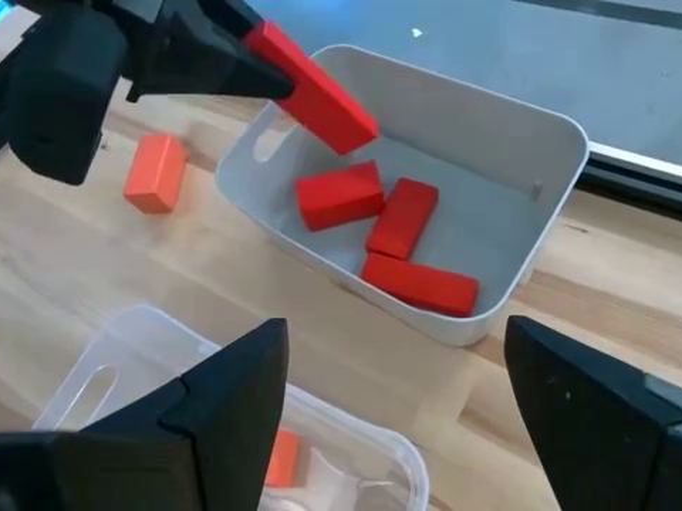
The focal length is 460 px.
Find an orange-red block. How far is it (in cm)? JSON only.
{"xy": [158, 163], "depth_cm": 38.6}
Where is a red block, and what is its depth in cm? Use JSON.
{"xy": [318, 105], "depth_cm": 25.4}
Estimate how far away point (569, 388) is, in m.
0.08
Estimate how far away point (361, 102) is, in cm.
36.3
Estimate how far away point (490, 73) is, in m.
1.34
